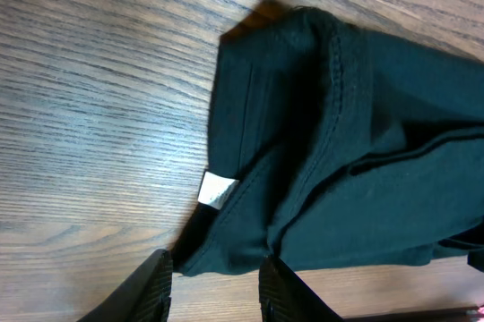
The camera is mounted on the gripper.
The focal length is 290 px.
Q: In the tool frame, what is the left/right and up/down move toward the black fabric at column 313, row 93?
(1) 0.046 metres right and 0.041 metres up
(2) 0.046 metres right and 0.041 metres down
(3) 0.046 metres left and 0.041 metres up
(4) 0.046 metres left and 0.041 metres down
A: 1
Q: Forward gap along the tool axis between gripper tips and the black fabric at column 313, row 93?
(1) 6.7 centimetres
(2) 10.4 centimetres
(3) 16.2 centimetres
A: 1
